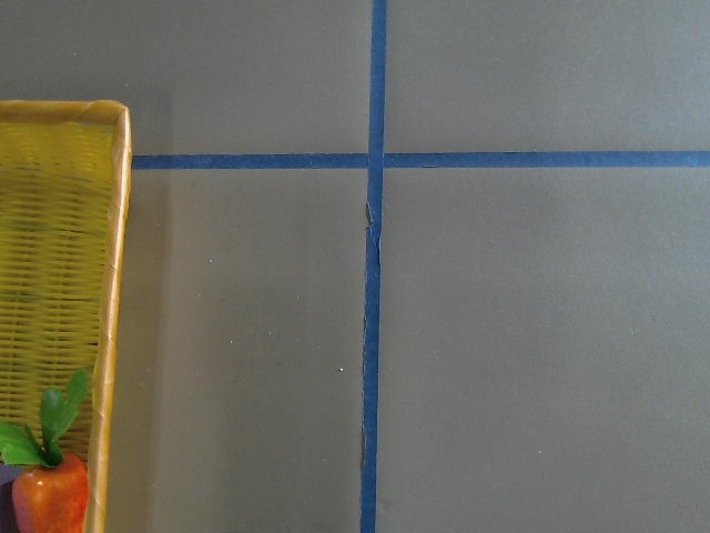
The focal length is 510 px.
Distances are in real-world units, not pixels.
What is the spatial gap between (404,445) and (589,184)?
0.210m

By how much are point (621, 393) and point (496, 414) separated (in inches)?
3.15

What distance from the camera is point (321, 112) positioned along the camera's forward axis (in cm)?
35.4

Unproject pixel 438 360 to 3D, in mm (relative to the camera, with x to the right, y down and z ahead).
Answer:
(54, 63, 339)

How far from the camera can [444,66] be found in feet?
1.140

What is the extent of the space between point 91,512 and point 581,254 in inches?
13.29

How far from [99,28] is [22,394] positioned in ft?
0.874

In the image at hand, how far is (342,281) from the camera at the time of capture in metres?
0.347

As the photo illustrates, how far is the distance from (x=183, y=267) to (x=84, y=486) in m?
0.153

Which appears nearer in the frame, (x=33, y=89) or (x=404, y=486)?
(x=404, y=486)

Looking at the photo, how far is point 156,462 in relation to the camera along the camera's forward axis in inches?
13.86

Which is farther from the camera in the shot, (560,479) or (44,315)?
(44,315)

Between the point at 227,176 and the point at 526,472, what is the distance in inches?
11.04

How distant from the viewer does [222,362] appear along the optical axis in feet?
1.154

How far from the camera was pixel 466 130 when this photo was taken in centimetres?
34.4

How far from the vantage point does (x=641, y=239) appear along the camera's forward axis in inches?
13.01

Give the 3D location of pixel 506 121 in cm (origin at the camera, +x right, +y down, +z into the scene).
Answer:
(10.0, -9.5, 34.2)

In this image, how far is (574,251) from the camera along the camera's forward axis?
334mm

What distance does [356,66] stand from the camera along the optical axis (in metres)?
0.353

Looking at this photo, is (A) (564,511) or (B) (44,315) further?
(B) (44,315)

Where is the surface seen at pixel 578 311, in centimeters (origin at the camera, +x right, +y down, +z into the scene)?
(14.4, 3.0, 33.2)
